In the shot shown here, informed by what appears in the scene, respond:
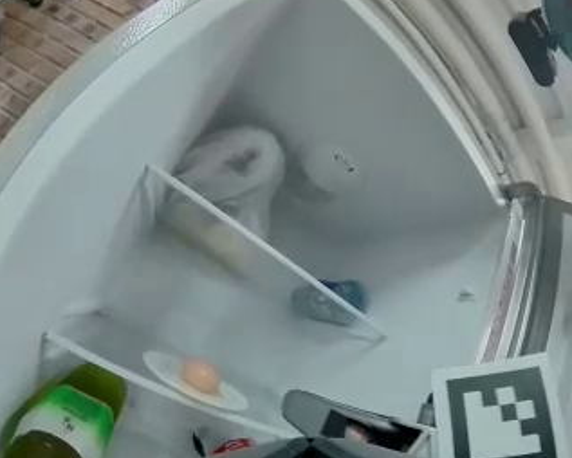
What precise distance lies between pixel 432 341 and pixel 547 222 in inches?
9.49

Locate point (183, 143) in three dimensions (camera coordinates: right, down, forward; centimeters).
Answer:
(-13.7, -11.8, 36.9)

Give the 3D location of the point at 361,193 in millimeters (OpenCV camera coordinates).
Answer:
(134, -66, 489)

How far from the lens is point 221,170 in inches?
17.07

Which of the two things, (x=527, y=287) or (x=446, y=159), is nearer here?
(x=527, y=287)

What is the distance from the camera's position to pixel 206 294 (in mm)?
560

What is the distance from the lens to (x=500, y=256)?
324 millimetres

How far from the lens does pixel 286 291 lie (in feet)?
2.089

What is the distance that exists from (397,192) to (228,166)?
27.5cm

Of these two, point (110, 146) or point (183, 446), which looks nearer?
point (110, 146)

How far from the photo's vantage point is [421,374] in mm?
305

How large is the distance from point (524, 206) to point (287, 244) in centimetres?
47.2

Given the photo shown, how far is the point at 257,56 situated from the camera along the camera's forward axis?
0.359m

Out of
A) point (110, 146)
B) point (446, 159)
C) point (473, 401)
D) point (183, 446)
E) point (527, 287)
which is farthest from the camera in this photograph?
point (183, 446)

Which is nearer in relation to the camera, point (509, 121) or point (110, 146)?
point (110, 146)

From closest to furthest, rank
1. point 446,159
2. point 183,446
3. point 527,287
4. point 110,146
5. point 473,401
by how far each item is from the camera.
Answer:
point 473,401 < point 110,146 < point 527,287 < point 446,159 < point 183,446

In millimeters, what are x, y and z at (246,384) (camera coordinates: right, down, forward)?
(-97, 345, 543)

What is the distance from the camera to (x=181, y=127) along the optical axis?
315 mm

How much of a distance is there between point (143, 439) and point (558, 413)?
58.6cm

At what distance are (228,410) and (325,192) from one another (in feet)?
1.347

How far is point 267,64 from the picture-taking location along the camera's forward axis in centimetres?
36.5

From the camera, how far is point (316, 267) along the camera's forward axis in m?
0.653

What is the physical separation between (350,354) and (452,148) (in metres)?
0.367
